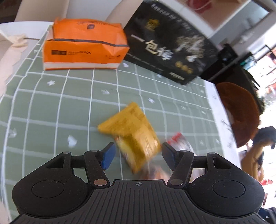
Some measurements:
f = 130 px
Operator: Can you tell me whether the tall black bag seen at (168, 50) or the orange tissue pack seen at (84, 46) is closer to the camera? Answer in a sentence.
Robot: Between the tall black bag seen at (168, 50) and the orange tissue pack seen at (84, 46), the lens is nearest to the orange tissue pack.
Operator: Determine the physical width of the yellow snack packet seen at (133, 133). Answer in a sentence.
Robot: The span of the yellow snack packet seen at (133, 133) from edge to edge is 8.8 cm.
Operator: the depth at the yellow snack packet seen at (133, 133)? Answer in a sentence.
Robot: The z-distance from the camera to the yellow snack packet seen at (133, 133) is 18.3 cm.
